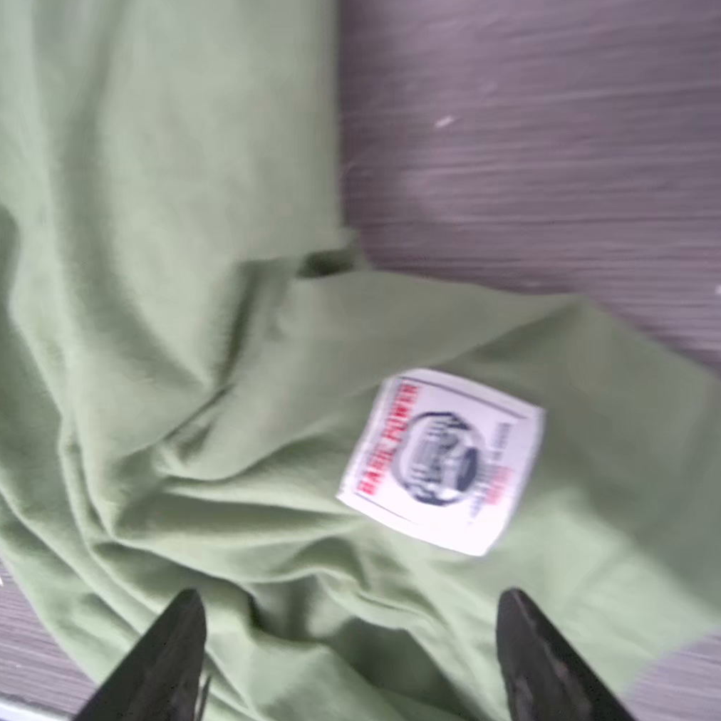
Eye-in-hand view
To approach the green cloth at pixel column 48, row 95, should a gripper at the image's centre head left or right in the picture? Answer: left
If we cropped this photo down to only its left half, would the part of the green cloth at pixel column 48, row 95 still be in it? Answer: yes
